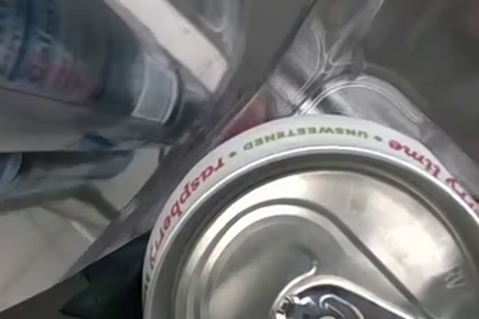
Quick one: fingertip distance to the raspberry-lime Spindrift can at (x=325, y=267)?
46 mm
